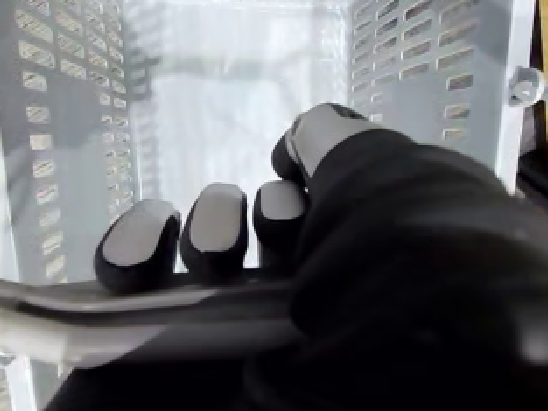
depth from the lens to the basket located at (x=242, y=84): 34 cm.
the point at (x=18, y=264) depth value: 16 cm.
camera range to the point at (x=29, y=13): 17 cm.
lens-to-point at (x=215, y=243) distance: 9 cm.
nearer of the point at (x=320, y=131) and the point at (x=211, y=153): The point at (x=320, y=131).
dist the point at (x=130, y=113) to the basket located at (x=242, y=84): 11 cm.
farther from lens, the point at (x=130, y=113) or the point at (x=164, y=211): The point at (x=130, y=113).
